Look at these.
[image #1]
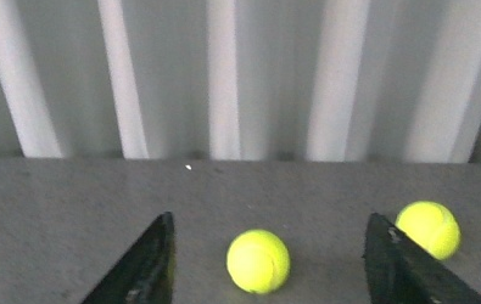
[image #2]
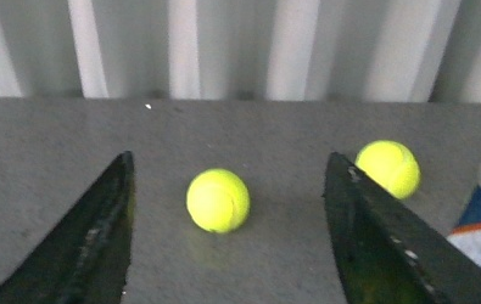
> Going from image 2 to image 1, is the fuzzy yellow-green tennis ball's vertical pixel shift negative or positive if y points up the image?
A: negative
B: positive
A: negative
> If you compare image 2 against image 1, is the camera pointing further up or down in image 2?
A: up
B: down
B: down
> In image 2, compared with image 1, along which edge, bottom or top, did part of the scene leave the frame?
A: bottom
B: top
B: top
